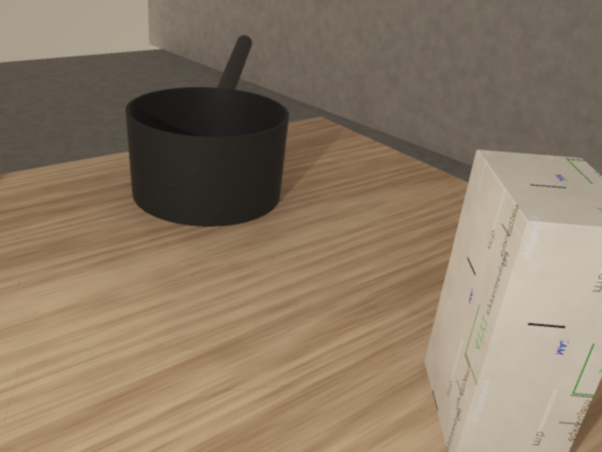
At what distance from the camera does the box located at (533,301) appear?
About 0.302 metres.

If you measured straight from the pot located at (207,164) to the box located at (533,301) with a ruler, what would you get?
About 0.339 metres.

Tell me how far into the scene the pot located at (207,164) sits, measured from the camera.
About 0.556 metres.

